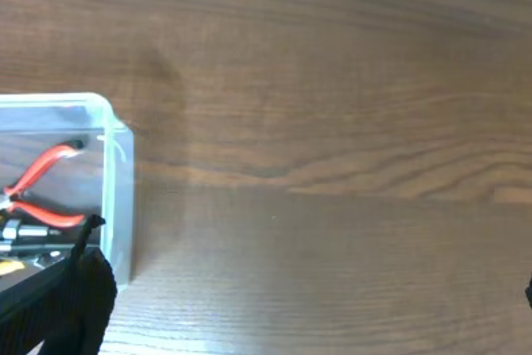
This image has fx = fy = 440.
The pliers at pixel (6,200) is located forty-five centimetres from the end effector's fingertips.
